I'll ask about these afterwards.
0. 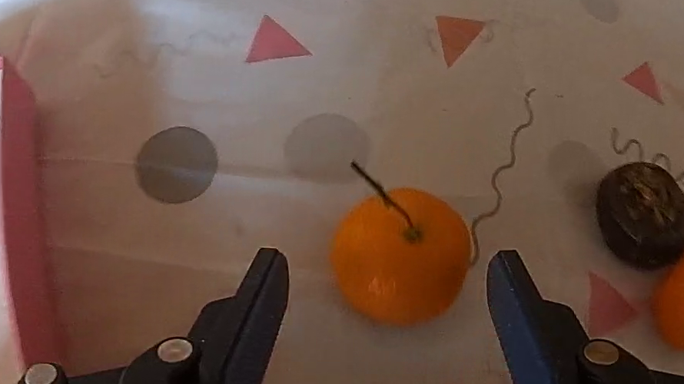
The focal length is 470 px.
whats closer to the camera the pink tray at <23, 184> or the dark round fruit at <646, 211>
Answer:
The pink tray.
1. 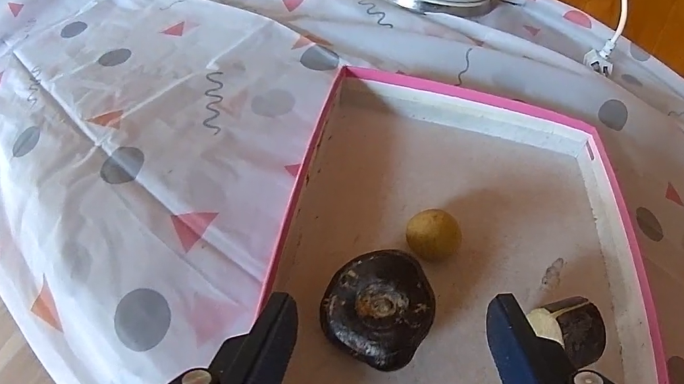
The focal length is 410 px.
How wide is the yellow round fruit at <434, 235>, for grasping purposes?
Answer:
2.7 cm.
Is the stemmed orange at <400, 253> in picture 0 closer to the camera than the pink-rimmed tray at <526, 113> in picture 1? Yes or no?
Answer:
Yes.
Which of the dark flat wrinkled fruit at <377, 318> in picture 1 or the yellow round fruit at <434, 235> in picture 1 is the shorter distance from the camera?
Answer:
The dark flat wrinkled fruit.
